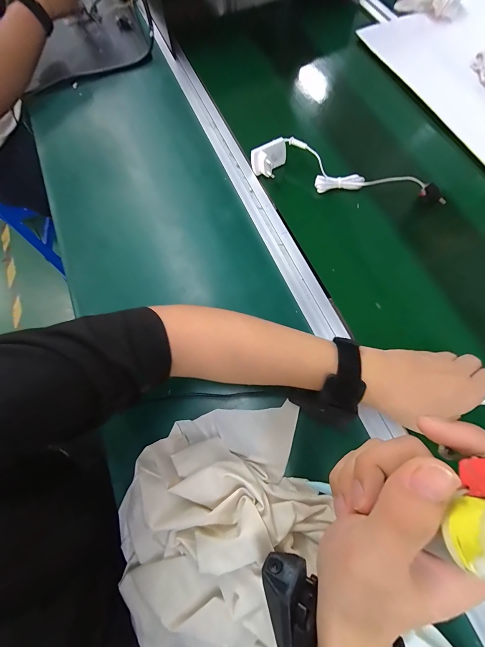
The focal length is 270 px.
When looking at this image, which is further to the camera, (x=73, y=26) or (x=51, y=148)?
(x=73, y=26)

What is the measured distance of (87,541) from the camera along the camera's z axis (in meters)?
0.269

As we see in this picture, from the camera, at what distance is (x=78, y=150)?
521mm

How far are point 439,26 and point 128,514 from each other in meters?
1.042

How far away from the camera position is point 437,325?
0.445 m

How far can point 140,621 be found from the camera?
10.43 inches

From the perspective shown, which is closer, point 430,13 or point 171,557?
point 171,557

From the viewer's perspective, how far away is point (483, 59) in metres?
0.502

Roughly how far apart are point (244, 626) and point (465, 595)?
0.219 meters

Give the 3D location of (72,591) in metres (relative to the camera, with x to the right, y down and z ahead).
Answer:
(-0.142, 0.224, 0.227)

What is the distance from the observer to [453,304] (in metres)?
0.440

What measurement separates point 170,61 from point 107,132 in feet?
0.692

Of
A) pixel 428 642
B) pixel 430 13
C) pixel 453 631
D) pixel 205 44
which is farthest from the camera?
pixel 205 44

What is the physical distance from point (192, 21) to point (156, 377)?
831 millimetres

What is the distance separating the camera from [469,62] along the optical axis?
52.2cm

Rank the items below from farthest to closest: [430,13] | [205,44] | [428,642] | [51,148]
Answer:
[205,44] → [430,13] → [51,148] → [428,642]

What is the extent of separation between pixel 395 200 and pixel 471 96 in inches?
7.97

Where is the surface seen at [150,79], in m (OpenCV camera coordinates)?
(-0.192, -0.507, 0.564)

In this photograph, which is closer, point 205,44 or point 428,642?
point 428,642

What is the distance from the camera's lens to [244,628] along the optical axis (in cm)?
24.1

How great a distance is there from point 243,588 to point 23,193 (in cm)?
110.3

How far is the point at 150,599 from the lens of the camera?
0.256 m

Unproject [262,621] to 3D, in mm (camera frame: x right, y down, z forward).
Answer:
(18, 272, 248)
